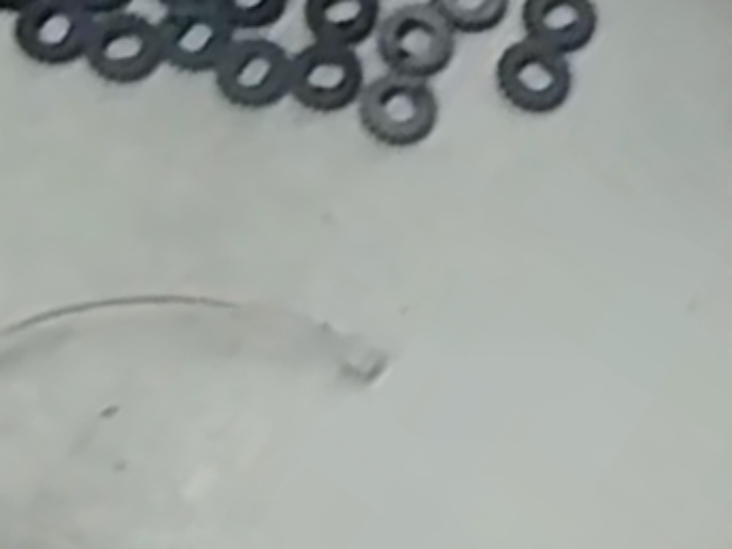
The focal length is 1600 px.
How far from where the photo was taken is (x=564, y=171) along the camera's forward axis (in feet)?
0.724

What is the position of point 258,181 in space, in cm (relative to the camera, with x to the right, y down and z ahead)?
(-1.5, -1.3, 22.1)

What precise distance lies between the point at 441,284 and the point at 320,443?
0.090ft

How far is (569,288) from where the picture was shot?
0.217 m

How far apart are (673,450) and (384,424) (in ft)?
0.128

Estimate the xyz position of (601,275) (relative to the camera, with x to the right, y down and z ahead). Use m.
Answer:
(0.032, 0.000, 0.217)

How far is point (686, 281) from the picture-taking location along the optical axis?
217mm

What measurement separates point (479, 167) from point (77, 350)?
0.059 metres

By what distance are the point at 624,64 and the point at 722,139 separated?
0.059 ft

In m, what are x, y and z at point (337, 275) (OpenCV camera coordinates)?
(-0.004, 0.000, 0.217)

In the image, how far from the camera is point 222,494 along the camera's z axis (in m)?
0.207

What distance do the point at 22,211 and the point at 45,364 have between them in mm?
22

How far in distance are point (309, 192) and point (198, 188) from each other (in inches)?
0.60

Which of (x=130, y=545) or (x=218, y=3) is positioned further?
(x=218, y=3)

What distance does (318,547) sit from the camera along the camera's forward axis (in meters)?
0.204

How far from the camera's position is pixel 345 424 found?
8.24 inches

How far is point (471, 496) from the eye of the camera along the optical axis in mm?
208

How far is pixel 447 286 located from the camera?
217 mm

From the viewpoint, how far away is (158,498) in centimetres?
20.8
